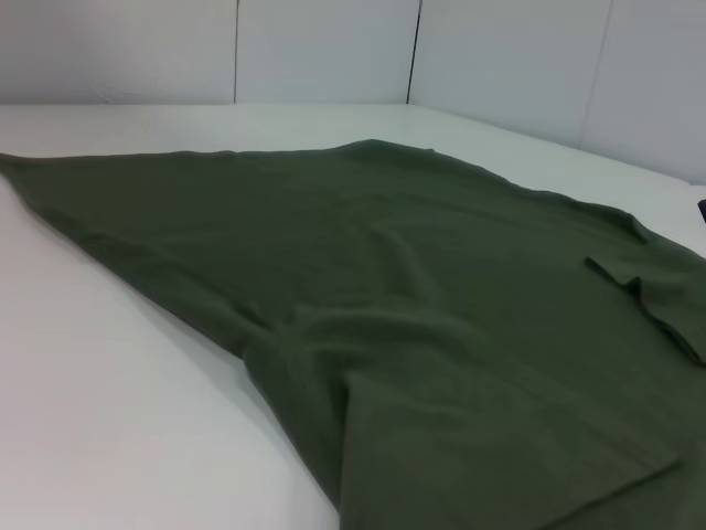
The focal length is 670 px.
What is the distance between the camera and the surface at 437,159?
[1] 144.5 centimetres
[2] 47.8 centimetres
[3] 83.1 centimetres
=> 3
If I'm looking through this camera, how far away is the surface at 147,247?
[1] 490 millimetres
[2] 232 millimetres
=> 1
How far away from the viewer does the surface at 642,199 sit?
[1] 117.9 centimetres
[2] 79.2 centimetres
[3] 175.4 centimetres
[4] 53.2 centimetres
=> 2
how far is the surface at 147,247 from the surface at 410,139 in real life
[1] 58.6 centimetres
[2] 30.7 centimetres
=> 1
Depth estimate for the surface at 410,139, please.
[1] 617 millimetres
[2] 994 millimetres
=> 2
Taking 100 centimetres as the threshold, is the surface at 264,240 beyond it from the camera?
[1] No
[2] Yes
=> 1
